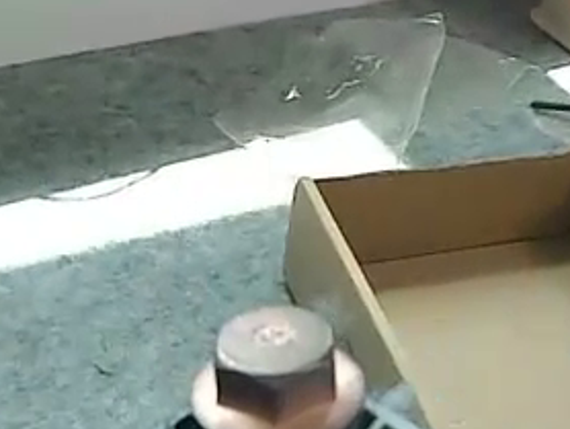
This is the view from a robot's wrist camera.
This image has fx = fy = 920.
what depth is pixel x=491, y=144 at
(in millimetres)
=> 489 mm
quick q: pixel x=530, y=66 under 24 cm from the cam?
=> no
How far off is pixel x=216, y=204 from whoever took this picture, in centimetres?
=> 42.3 cm
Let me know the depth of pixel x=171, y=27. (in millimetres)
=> 536 mm
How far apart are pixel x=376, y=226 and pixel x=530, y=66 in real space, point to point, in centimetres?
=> 22.8 cm
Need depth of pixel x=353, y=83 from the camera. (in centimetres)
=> 50.1 cm
